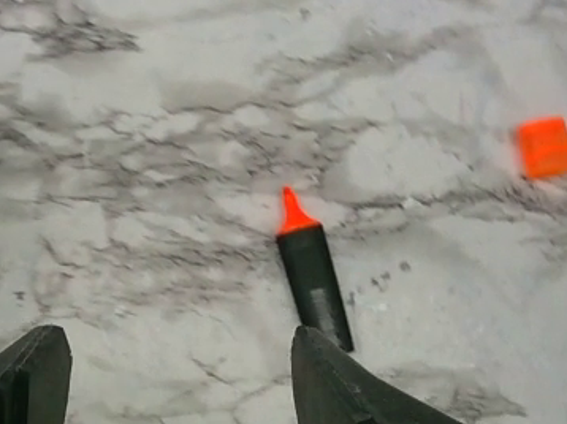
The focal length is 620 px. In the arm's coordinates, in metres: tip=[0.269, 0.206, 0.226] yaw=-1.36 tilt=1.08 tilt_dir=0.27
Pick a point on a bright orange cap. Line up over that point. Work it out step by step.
Bright orange cap: at (542, 140)
Where the gripper would land: (231, 374)
Offset right in the picture ≈ 0.178 m
Offset up in the picture ≈ 0.126 m
Picture right, in the arm's axes = (cos(yaw), sin(yaw)) = (cos(-1.36), sin(-1.36)) = (0.209, -0.978)
Picture up, in the arm's axes = (-sin(yaw), cos(yaw)) = (0.978, 0.209)
Move = offset right * picture right + offset up * picture up = 0.178 * (0.209, -0.978) + 0.126 * (0.978, 0.209) = (0.160, -0.148) m
Target = tip + move = (0.269, 0.206) + (0.160, -0.148) = (0.429, 0.058) m
Distance to move = sqrt(0.160^2 + (-0.148)^2) = 0.218 m
Lined up already (within 0.02 m)? 0.218 >= 0.02, so no
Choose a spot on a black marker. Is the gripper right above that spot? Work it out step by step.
Black marker: at (303, 247)
Where the gripper would land: (231, 374)
Offset right in the picture ≈ 0.042 m
Offset up in the picture ≈ 0.068 m
Picture right, in the arm's axes = (cos(yaw), sin(yaw)) = (cos(-1.36), sin(-1.36)) = (0.209, -0.978)
Picture up, in the arm's axes = (-sin(yaw), cos(yaw)) = (0.978, 0.209)
Move = offset right * picture right + offset up * picture up = 0.042 * (0.209, -0.978) + 0.068 * (0.978, 0.209) = (0.075, -0.027) m
Target = tip + move = (0.269, 0.206) + (0.075, -0.027) = (0.344, 0.179) m
Distance to move = sqrt(0.075^2 + (-0.027)^2) = 0.080 m
Lined up (within 0.02 m)? 0.080 >= 0.02, so no
